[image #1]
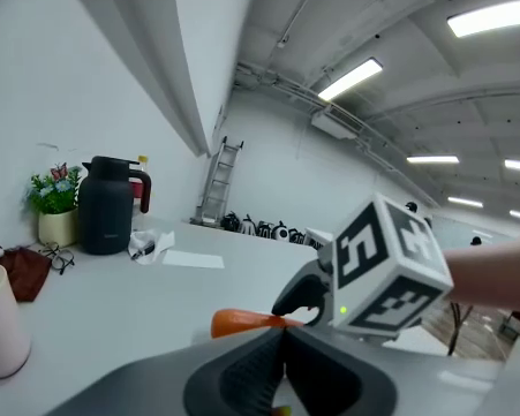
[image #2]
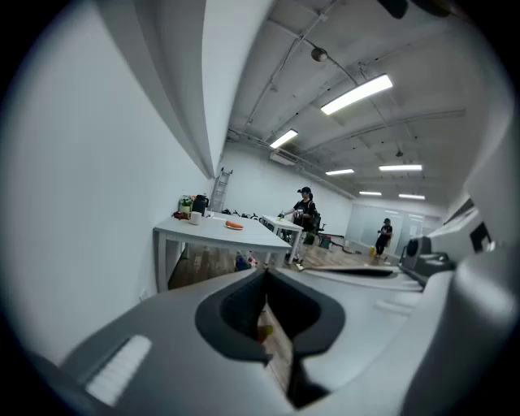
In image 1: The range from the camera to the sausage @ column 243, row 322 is 18.4 centimetres.
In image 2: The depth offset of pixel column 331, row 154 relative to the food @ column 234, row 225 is 319.0 centimetres.
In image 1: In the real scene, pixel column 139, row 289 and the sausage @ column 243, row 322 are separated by 21.0 centimetres, point to point.
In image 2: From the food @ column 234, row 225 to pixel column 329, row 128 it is 351.1 centimetres.
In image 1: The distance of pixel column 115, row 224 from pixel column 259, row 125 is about 370.6 centimetres.
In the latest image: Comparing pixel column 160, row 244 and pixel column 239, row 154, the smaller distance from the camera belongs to pixel column 160, row 244.
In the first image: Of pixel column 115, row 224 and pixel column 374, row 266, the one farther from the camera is pixel column 115, row 224.
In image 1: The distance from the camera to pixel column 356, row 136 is 343.0 centimetres.
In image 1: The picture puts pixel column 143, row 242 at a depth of 41.1 centimetres.
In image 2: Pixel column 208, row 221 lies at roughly 108.7 centimetres from the camera.
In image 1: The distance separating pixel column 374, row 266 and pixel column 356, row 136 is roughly 423.2 centimetres.
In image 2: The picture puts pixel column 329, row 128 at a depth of 271.6 centimetres.
